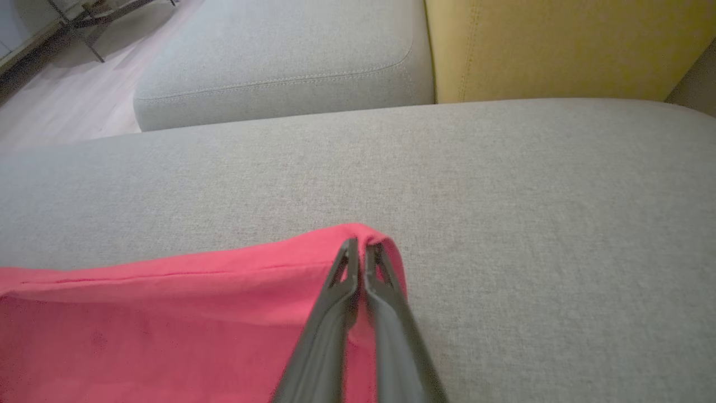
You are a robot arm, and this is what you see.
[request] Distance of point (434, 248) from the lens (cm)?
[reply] 19 centimeters
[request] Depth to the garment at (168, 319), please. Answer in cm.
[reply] 18 centimeters
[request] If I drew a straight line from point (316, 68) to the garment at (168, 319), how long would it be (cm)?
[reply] 40 centimeters
